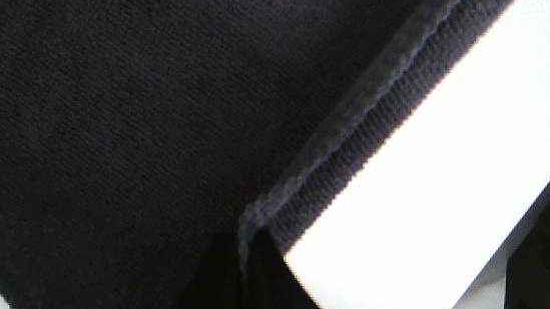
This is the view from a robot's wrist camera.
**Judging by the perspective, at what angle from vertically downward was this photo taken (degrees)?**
about 31°

